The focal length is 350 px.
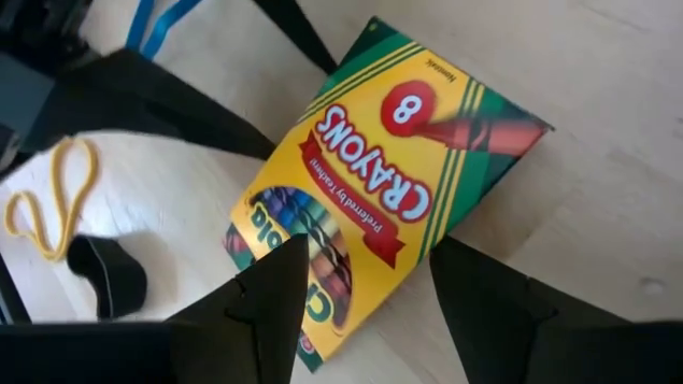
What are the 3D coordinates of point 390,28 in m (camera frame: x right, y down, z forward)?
(0.018, -0.059, 0.125)

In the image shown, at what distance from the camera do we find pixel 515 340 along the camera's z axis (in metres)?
0.065

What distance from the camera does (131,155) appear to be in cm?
19.9

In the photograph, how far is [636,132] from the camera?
3.78 inches

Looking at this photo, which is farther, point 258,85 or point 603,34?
point 258,85

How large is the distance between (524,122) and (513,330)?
6.3cm

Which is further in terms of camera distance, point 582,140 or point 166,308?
point 166,308

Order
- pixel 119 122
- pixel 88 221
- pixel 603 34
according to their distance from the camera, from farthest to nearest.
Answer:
pixel 88 221
pixel 119 122
pixel 603 34

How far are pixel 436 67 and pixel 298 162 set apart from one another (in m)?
0.060

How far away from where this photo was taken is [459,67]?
119 mm

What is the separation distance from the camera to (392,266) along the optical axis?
0.115 meters

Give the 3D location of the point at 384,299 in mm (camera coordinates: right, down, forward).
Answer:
(14, 36, 116)

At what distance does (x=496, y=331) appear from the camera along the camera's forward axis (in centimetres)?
7.1

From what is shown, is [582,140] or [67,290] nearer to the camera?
[582,140]

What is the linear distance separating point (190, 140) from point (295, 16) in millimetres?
62

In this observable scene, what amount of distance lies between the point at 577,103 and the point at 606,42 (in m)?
0.019

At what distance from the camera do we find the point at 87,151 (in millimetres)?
215

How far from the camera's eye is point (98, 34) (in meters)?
0.221

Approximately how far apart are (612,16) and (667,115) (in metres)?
0.032

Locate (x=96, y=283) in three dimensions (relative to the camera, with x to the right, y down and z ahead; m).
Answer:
(-0.131, 0.049, 0.185)

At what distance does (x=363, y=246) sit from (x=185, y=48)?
0.144 meters

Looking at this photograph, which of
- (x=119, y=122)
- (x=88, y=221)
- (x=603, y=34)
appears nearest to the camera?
(x=603, y=34)

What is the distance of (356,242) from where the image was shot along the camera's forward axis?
0.398ft
